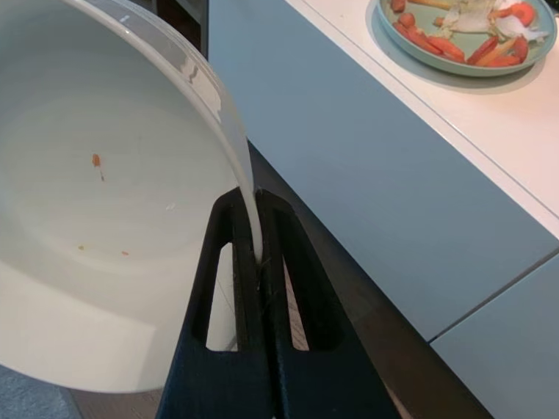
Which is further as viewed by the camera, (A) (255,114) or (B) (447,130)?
(A) (255,114)

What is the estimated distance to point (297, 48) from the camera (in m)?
0.614

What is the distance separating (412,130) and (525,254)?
16.5cm

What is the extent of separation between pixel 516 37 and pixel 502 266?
0.851ft

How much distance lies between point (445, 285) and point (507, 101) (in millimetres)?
225

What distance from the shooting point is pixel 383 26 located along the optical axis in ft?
1.853

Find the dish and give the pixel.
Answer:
(22, 174)

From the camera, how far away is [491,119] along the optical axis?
1.711 feet

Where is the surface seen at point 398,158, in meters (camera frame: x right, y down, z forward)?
(0.134, -0.058, 0.569)

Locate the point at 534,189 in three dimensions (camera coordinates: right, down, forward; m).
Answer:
(0.236, -0.018, 0.478)

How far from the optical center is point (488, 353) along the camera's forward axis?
610 millimetres

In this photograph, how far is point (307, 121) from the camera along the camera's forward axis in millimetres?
684

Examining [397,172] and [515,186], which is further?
[397,172]

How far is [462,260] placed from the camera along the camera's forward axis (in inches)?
22.26

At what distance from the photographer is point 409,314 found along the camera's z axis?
2.350 ft

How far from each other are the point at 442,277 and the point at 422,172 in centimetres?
14.5

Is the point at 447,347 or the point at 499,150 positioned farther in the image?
the point at 447,347

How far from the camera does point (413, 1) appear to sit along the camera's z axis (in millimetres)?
609
